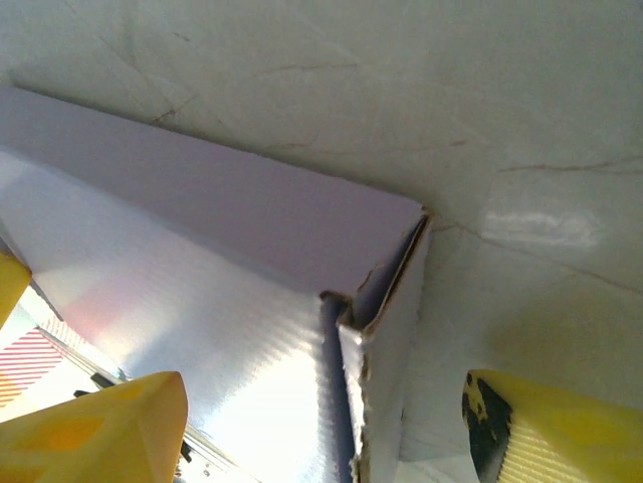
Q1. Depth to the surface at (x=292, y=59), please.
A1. About 7.9 cm from the camera.

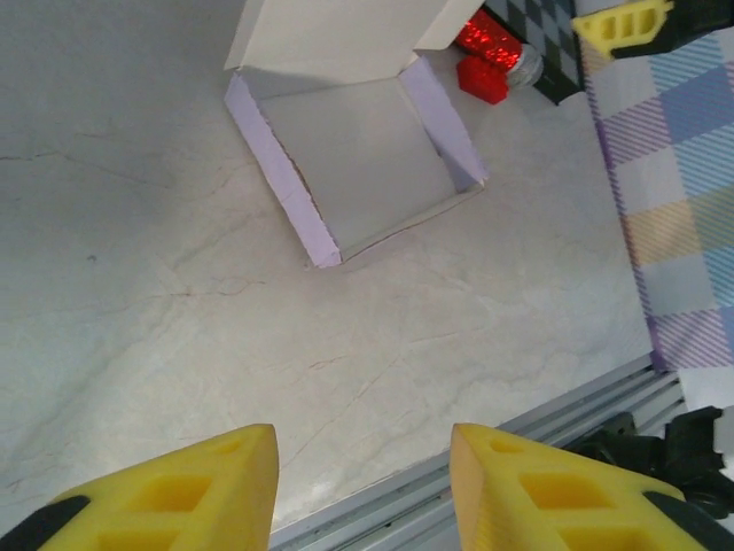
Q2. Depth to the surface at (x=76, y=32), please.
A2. About 26.1 cm from the camera.

